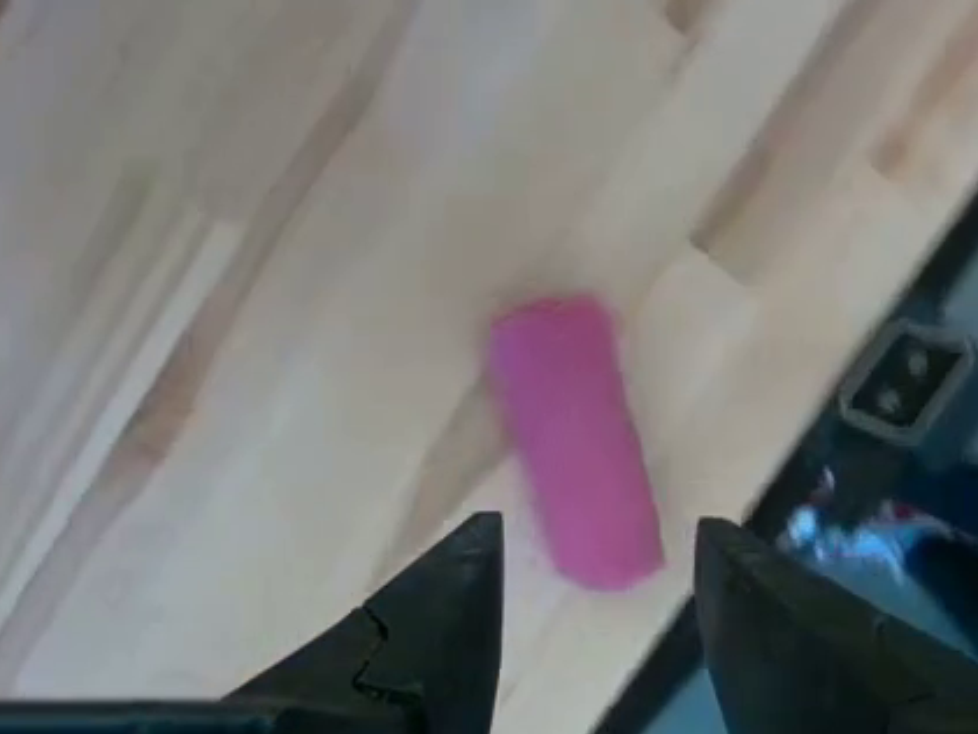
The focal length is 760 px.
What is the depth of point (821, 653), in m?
0.067
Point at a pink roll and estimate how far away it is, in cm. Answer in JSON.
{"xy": [572, 442], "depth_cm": 26.3}
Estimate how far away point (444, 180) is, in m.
0.263
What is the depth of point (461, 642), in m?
0.076
